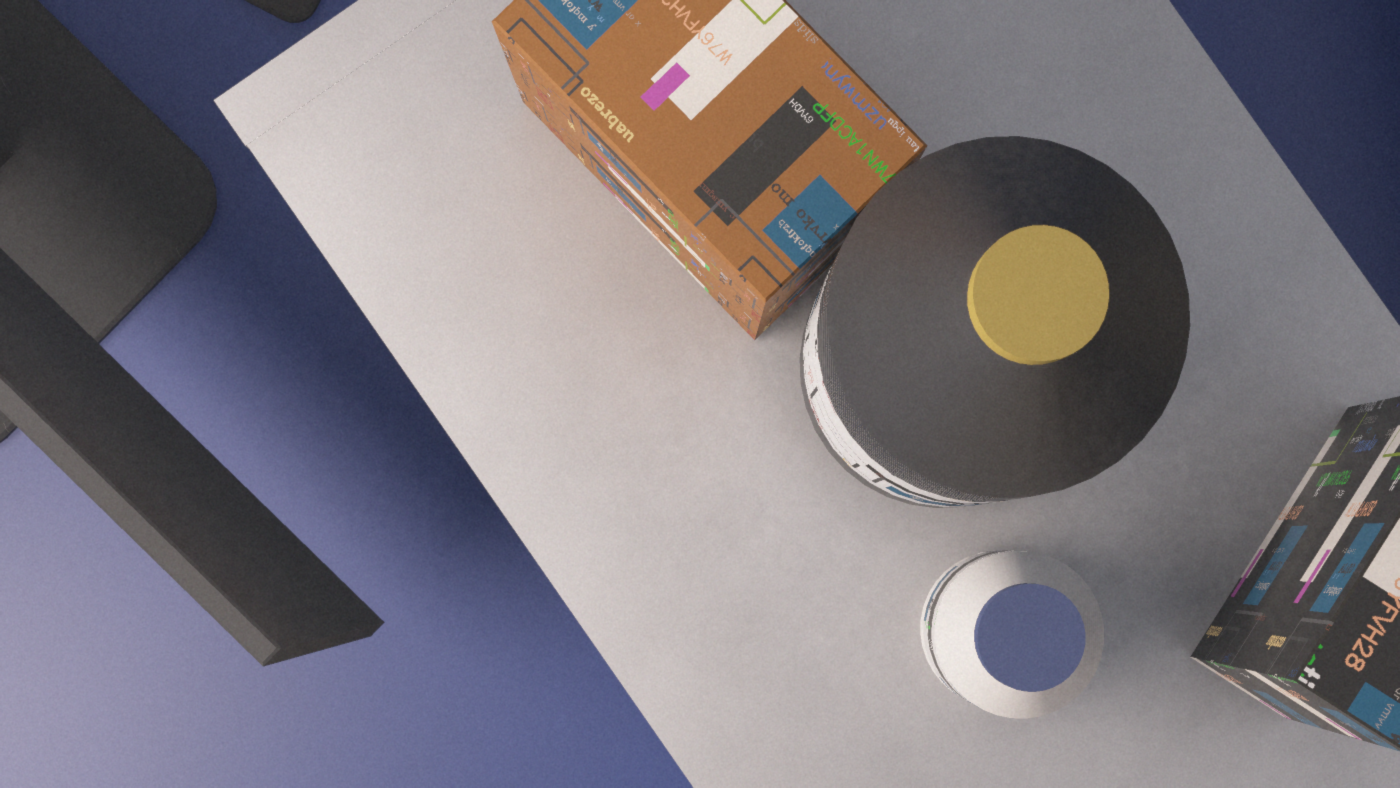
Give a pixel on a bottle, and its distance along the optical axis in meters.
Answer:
[1012, 632], 0.970 meters

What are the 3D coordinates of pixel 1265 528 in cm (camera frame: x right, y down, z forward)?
(17.4, 4.1, 107.9)

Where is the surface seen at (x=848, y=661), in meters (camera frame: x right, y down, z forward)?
(0.046, 0.082, 1.077)

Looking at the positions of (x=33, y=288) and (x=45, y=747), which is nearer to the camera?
(x=33, y=288)

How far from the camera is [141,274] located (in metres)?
1.504

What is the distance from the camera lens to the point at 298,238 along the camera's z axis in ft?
4.968

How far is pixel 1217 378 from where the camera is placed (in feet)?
3.545

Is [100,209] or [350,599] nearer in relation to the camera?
[350,599]

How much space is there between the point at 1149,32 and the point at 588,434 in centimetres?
21.4

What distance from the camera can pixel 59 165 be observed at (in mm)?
1505

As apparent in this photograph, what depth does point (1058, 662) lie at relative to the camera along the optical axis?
0.969 meters

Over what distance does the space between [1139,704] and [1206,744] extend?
0.078ft

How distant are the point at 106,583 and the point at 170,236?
0.152 m

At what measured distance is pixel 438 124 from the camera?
1.084 meters

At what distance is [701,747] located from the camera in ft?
3.528

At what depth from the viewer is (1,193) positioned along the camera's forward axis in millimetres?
1505

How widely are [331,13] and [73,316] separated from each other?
172 mm

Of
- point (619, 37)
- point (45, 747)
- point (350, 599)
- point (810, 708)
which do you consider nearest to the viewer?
point (619, 37)
